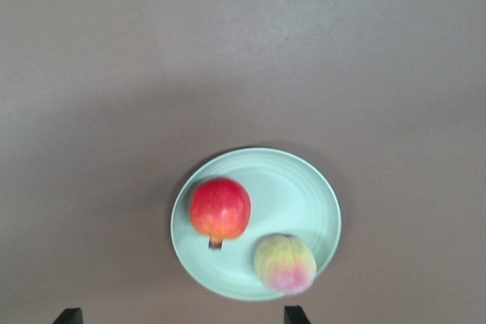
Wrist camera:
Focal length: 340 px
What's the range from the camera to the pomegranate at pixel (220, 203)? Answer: 0.384 metres
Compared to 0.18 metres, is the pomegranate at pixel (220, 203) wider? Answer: no
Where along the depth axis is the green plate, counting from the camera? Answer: 0.455 metres
